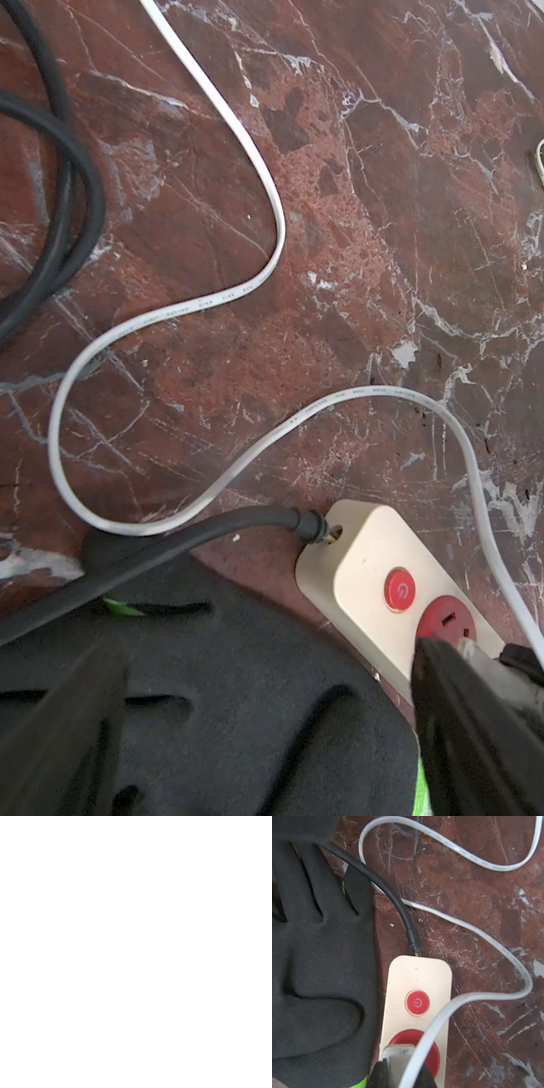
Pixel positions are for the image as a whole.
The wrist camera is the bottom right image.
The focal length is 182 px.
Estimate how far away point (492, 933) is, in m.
0.168
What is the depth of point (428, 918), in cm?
16.7
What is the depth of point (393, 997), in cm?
12.9
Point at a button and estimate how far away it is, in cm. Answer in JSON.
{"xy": [417, 1002], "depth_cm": 12.8}
